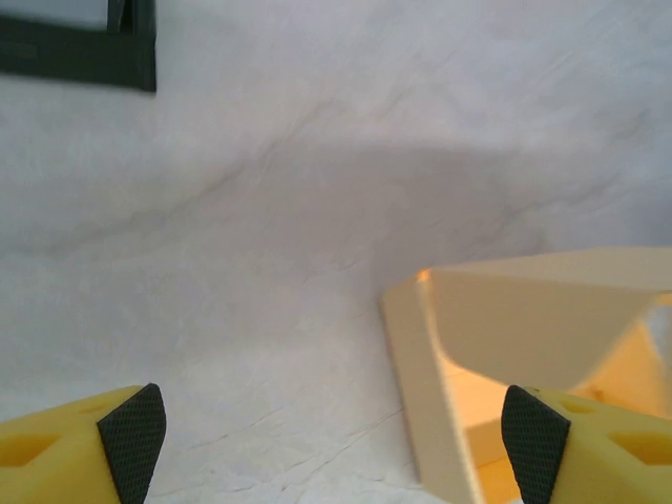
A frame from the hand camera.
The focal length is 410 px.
When pixel [396, 226] and the box at [546, 305] are compared by distance to the camera, the closer is the box at [546, 305].
The estimated depth of pixel [174, 329] from the camera is one hundred eighty-five millimetres.
The distance between the lens and pixel [646, 108] is four hundred three millimetres.
